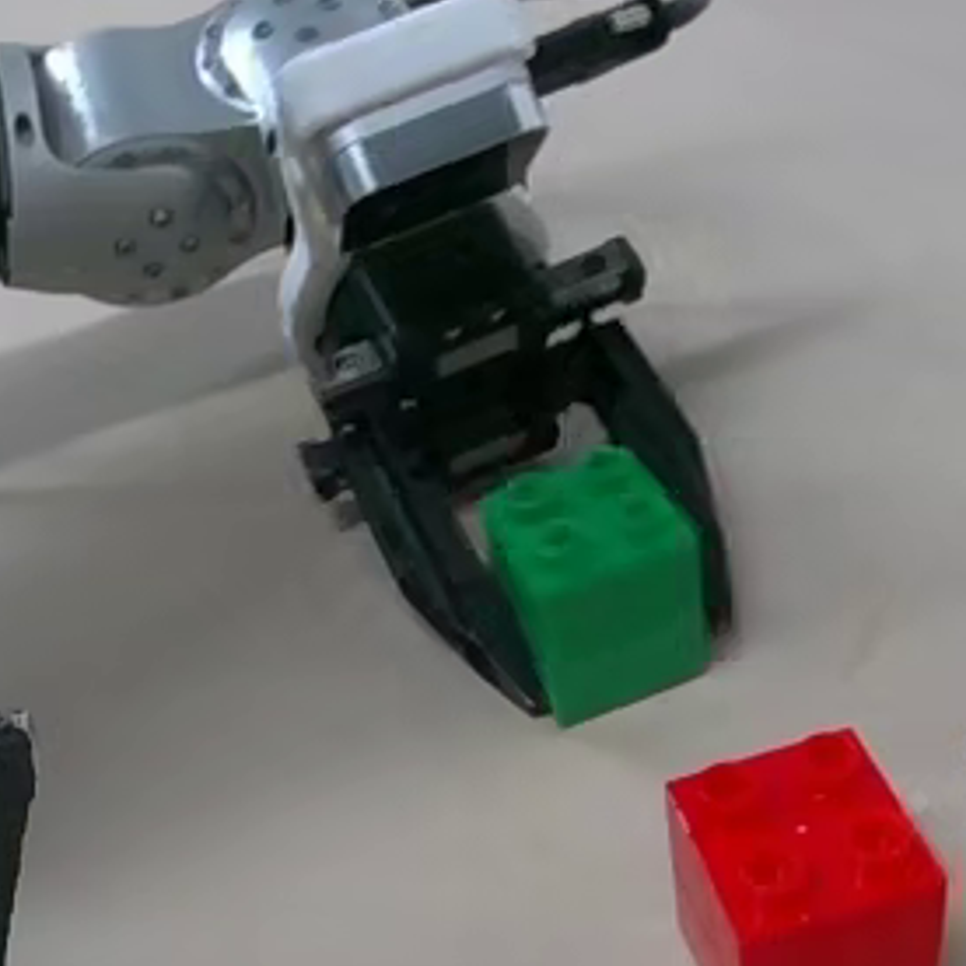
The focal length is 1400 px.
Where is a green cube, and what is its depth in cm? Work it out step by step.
Location: (593, 551)
Edge pixels: (563, 470), (653, 690)
Size in the image = sqrt((653 - 563)**2 + (690 - 470)**2) = 238 px
Physical size ~ 4.5 cm
Depth = focal length * physical size / size in the image = 1400 * 4.5 / 238 = 26.5 cm
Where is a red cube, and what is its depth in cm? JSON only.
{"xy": [810, 887], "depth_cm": 18.5}
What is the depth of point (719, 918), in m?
0.192
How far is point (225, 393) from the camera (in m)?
0.381
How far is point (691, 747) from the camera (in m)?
0.253
